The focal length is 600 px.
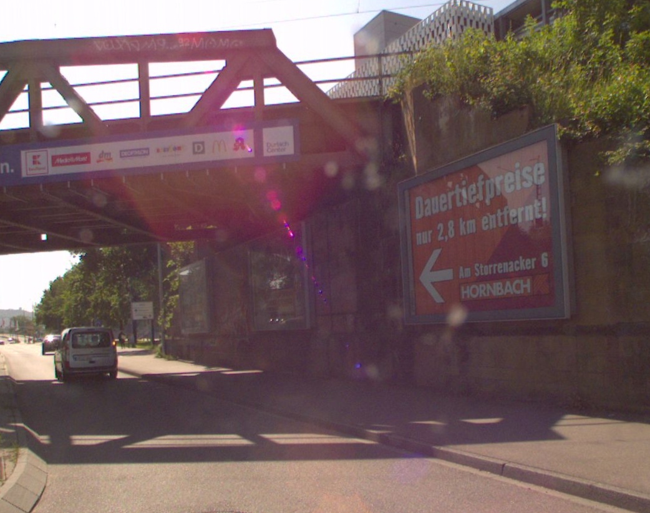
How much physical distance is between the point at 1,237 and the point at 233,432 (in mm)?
16855

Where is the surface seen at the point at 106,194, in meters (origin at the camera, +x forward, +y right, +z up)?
(15.25, -5.38, 1.46)

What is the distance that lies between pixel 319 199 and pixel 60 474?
12605 mm

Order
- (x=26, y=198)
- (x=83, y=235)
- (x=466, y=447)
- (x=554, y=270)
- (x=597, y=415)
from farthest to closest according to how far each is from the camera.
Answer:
(x=83, y=235), (x=26, y=198), (x=554, y=270), (x=597, y=415), (x=466, y=447)

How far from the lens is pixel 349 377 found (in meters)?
14.4

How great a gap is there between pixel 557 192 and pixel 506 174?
3.81 ft

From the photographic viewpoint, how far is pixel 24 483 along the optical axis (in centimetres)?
586

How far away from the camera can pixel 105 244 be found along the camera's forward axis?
24.9 metres

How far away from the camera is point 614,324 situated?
8329mm

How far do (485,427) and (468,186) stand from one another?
4.34m

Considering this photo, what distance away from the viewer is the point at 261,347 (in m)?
19.2

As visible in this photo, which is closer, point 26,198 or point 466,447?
point 466,447

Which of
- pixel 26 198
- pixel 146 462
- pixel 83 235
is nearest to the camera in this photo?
pixel 146 462

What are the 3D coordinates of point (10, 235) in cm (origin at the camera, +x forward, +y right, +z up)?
(2231, -1140, 69)

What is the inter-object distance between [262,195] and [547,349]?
407 inches

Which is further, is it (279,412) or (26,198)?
(26,198)

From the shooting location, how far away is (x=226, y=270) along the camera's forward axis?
2234 cm

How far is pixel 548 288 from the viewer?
29.7ft

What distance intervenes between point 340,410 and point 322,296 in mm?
5630

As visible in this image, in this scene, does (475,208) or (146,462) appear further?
(475,208)

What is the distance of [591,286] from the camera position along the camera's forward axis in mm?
8697

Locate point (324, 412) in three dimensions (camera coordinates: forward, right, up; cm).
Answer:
(1031, -1, -270)

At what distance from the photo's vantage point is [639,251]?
807 centimetres
